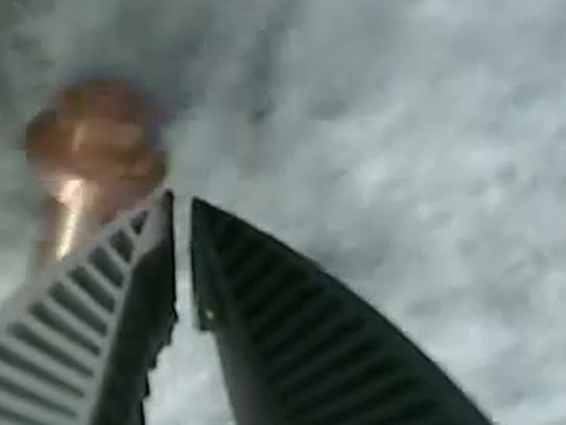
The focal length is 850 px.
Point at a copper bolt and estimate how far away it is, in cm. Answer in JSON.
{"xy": [91, 140], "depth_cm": 11.5}
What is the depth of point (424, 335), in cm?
13.1
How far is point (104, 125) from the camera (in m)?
0.12
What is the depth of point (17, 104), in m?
0.12
